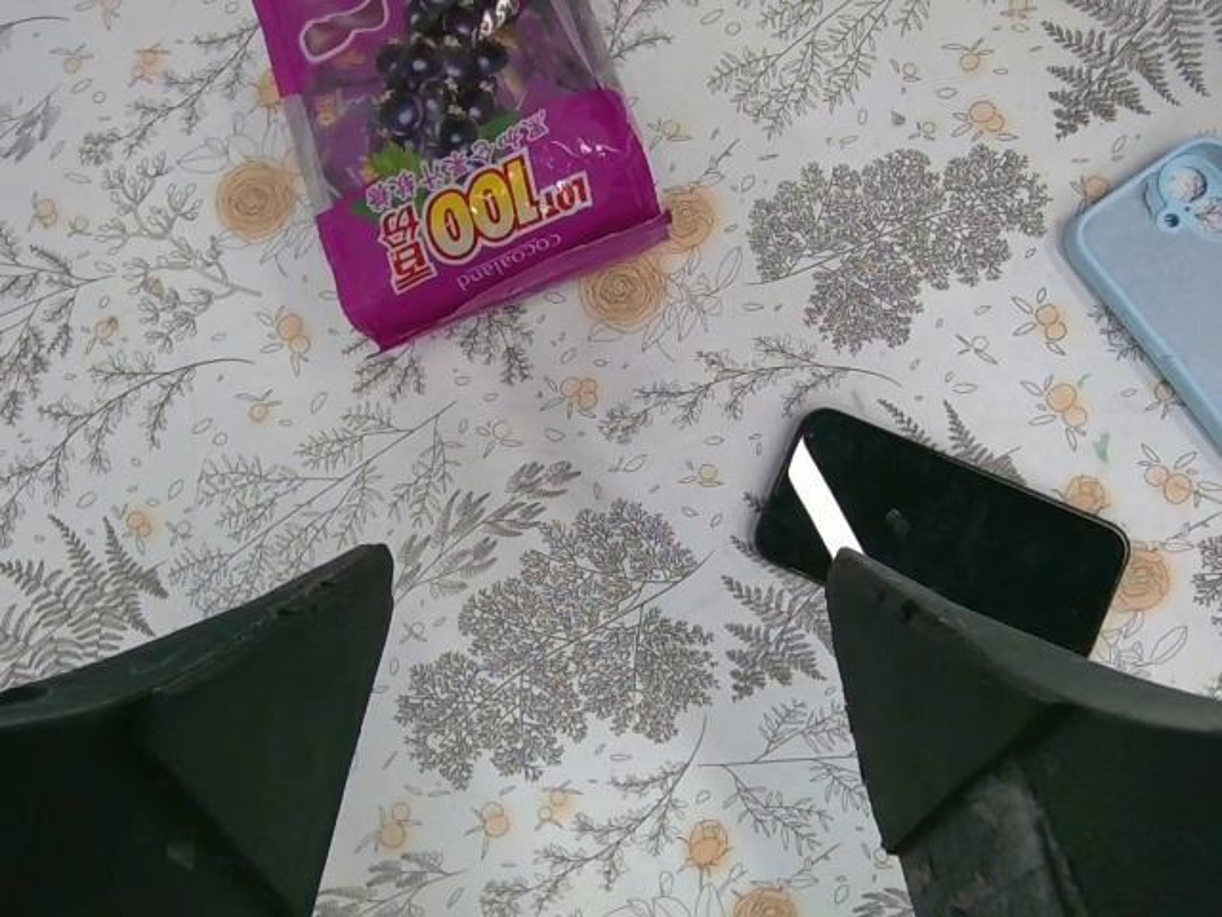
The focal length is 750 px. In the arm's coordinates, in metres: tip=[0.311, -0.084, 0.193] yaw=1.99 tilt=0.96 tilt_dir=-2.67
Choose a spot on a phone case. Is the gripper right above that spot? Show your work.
Phone case: pixel (1142, 247)
Going straight down, the gripper lands at: (641, 546)
Error right in the image: about 0.217 m
Error up in the image: about 0.131 m
Image right, in the arm's axes = (cos(yaw), sin(yaw)) = (cos(1.99), sin(1.99)) = (-0.407, 0.913)
Image up, in the arm's axes = (-sin(yaw), cos(yaw)) = (-0.913, -0.407)
Move = error right * image right + error up * image up = 0.217 * (-0.407, 0.913) + 0.131 * (-0.913, -0.407) = (-0.208, 0.145) m
Target = tip + move = (0.311, -0.084) + (-0.208, 0.145) = (0.103, 0.061) m
Length of the move = sqrt((-0.208)^2 + 0.145^2) = 0.254 m
Lined up (within 0.02 m)? 0.254 >= 0.02, so no
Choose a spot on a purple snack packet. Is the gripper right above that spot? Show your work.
Purple snack packet: pixel (472, 157)
Going straight down, the gripper lands at: (641, 546)
Error right in the image: about -0.059 m
Error up in the image: about 0.141 m
Image right, in the arm's axes = (cos(yaw), sin(yaw)) = (cos(1.99), sin(1.99)) = (-0.407, 0.913)
Image up, in the arm's axes = (-sin(yaw), cos(yaw)) = (-0.913, -0.407)
Move = error right * image right + error up * image up = -0.059 * (-0.407, 0.913) + 0.141 * (-0.913, -0.407) = (-0.105, -0.111) m
Target = tip + move = (0.311, -0.084) + (-0.105, -0.111) = (0.206, -0.195) m
Length of the move = sqrt((-0.105)^2 + (-0.111)^2) = 0.153 m
Lined up (within 0.02 m)? 0.153 >= 0.02, so no
